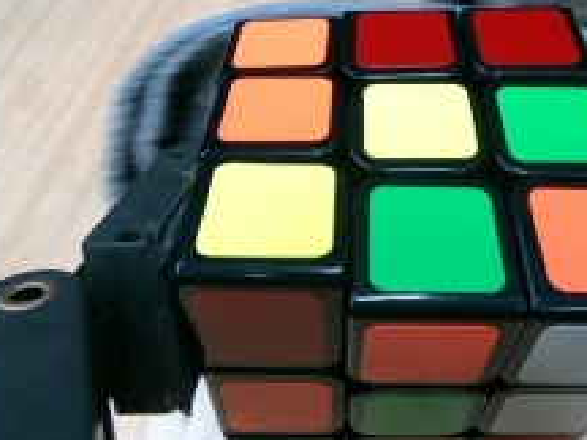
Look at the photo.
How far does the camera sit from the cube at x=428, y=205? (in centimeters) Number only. 7.7
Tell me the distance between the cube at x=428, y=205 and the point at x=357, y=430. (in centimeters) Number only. 4.4
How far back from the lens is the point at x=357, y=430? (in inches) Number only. 3.9
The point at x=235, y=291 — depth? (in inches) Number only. 3.0
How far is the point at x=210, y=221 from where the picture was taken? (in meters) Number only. 0.079
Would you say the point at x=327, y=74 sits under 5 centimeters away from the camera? nope
